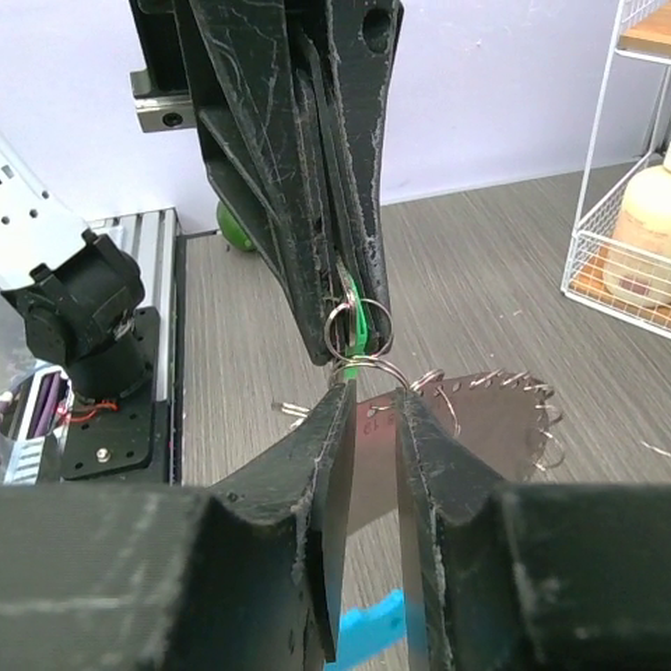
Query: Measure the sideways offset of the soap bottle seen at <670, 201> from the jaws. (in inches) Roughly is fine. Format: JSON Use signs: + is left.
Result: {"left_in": -10}
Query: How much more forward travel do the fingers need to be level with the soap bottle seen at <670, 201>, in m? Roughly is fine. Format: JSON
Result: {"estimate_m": 0.30}
